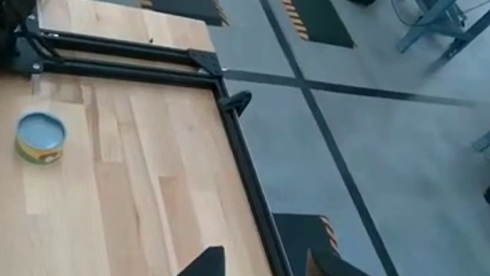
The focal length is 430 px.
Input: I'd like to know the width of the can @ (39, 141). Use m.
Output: 0.06 m
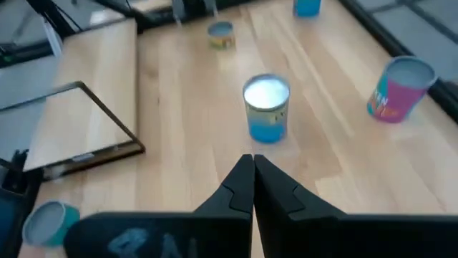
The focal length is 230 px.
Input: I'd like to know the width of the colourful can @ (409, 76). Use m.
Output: 0.06 m
